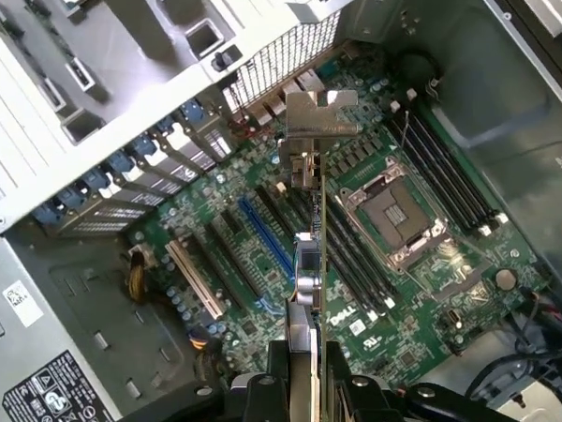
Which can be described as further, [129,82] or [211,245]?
[129,82]

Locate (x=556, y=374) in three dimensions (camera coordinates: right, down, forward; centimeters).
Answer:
(24.9, 14.8, 33.4)

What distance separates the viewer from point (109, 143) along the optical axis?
0.716 ft

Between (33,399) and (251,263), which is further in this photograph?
(251,263)

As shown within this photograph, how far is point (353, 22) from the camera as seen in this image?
296mm

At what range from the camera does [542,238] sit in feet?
1.106

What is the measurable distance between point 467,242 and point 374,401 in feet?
1.042

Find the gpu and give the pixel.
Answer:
(320,253)

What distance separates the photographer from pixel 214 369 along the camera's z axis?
28.8cm

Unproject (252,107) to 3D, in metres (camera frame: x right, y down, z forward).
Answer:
(-0.027, -0.097, 0.343)

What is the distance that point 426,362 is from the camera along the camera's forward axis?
0.354 meters

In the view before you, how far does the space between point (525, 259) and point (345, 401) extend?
1.146 feet

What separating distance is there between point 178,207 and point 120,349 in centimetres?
15.3

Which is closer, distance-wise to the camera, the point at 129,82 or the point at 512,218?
the point at 512,218

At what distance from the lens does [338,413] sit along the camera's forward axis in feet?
0.318

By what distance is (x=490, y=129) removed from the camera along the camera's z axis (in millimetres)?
314

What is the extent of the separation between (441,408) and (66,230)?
26.7 centimetres

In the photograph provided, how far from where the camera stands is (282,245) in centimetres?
36.5
